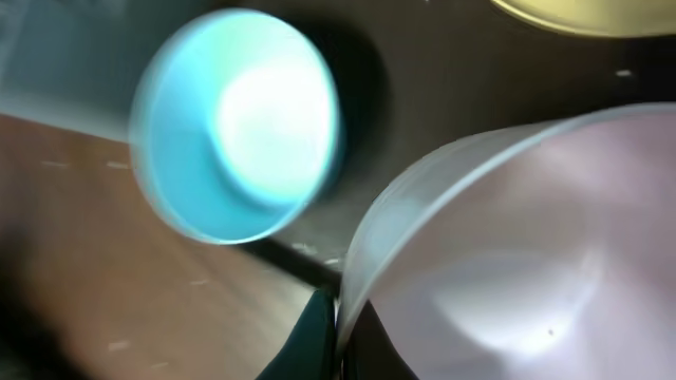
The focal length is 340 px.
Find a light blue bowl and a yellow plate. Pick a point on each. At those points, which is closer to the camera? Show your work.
Light blue bowl: pixel (236, 130), depth: about 22.6 cm
Yellow plate: pixel (589, 17), depth: about 16.1 cm
Compare the depths: 16.1 < 22.6
Closer: yellow plate
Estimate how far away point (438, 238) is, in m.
0.121
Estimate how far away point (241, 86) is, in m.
0.220
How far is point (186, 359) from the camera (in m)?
0.239
